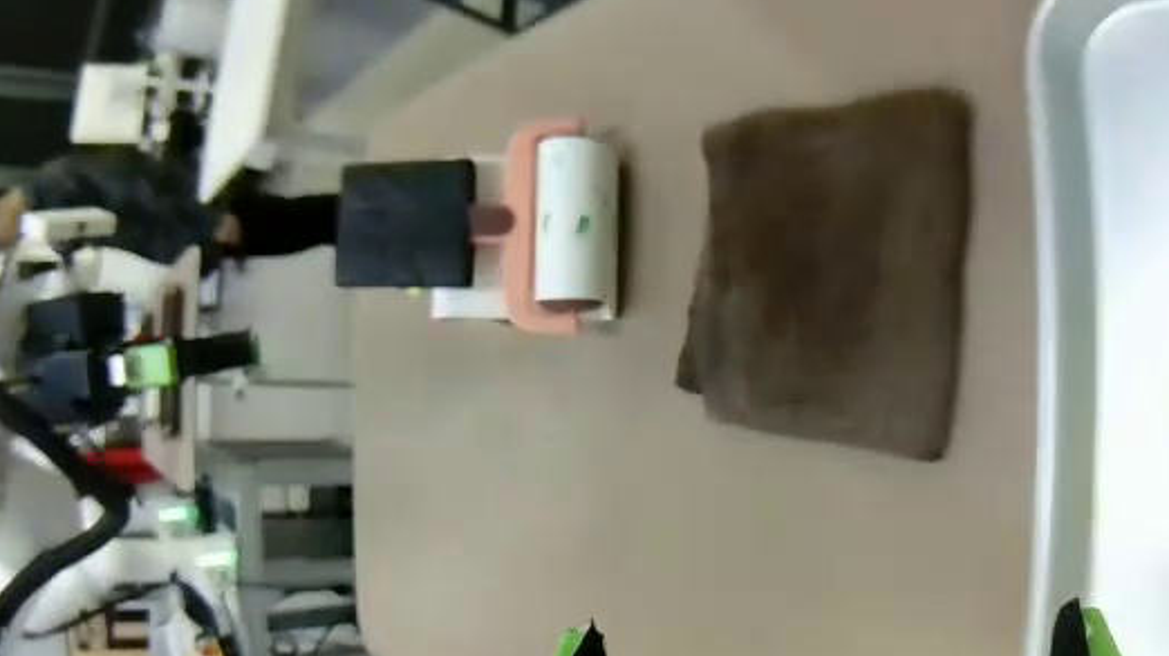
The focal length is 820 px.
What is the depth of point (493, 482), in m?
0.62
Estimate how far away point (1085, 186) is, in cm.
28.9
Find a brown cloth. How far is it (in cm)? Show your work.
Location: (825, 310)
Edges: (810, 438), (847, 106)
Size in the image = √((847 - 810)² + (438 - 106)²) = 334 px
Real size ≈ 16.3 cm
Distance = focal length × real size / size in the image = 820 × 16.3 / 334 = 40.0 cm
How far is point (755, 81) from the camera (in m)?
0.43
